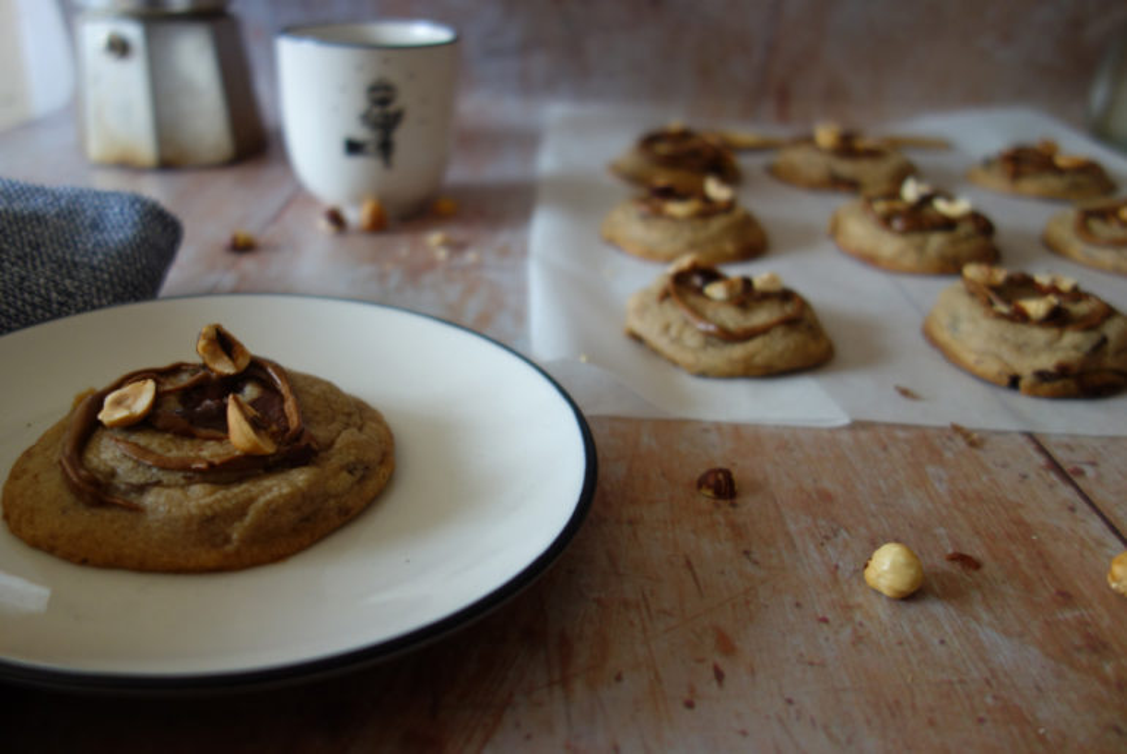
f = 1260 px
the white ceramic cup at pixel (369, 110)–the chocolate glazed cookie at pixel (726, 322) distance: 0.18 m.
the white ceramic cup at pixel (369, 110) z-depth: 0.52 m.
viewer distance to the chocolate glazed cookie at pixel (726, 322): 0.44 m.
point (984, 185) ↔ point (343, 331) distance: 0.35 m.
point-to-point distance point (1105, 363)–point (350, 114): 0.31 m.
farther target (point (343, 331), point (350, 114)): Point (350, 114).
